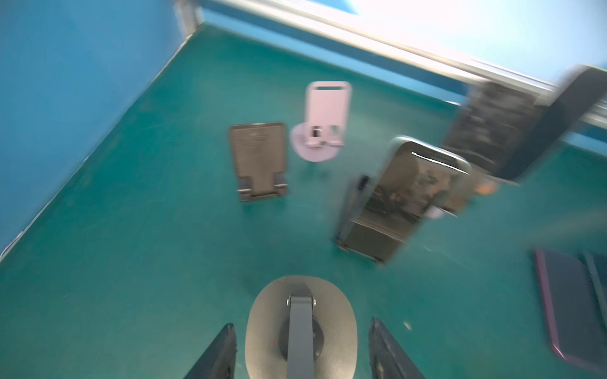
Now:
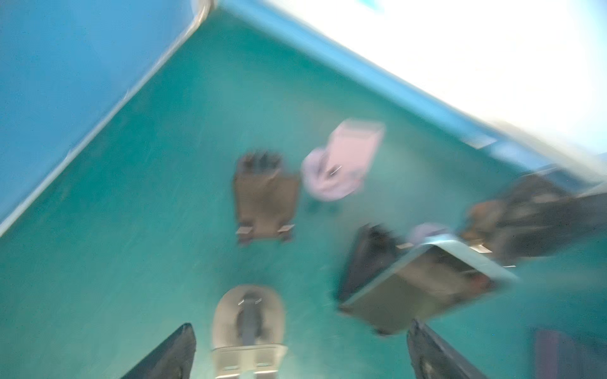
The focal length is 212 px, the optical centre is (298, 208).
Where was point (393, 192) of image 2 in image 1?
[377, 150]
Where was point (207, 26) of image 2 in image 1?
[195, 39]
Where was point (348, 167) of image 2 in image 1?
[329, 122]
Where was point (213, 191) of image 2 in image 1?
[214, 165]
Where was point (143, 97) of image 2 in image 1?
[147, 99]
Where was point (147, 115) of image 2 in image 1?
[151, 112]
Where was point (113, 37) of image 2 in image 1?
[119, 52]
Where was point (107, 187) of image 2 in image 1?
[123, 171]
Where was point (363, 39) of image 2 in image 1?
[329, 25]
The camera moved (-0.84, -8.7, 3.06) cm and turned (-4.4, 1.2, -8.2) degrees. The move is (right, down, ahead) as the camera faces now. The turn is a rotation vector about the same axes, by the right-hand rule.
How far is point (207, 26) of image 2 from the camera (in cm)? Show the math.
In image 1: (195, 39)
Lens distortion: small, but non-square pixels can throw off triangulation
Depth by eye ≈ 39.9 cm
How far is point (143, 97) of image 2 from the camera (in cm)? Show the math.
In image 1: (147, 99)
Lens distortion: small, but non-square pixels can throw off triangulation
Depth by eye ≈ 32.6 cm
